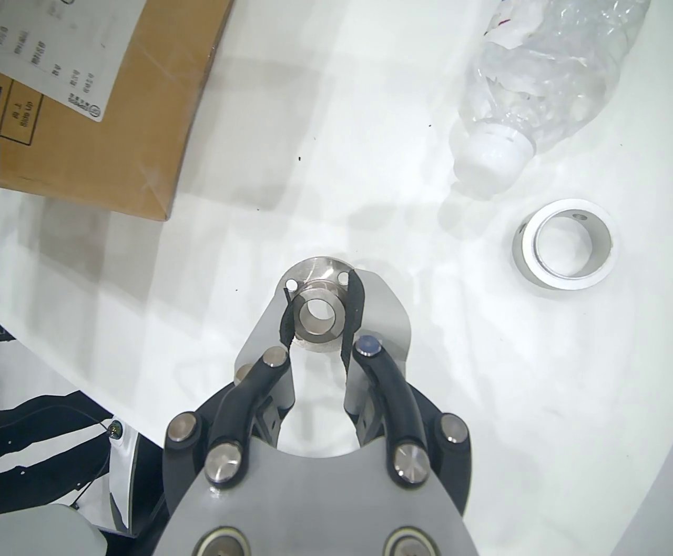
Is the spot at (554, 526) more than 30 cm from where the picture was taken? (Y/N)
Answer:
N
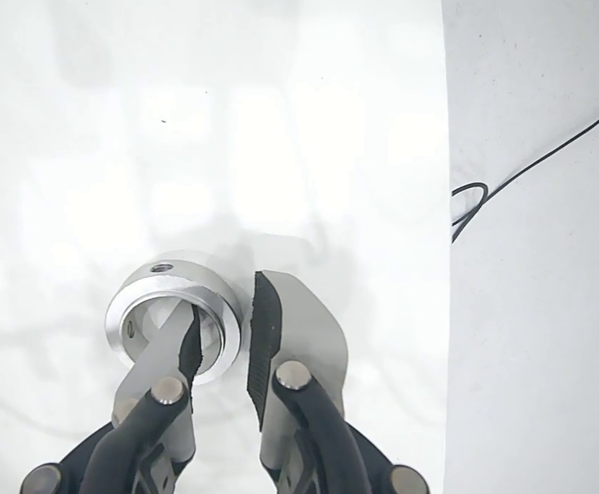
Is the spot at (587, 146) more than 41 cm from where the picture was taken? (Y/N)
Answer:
Y
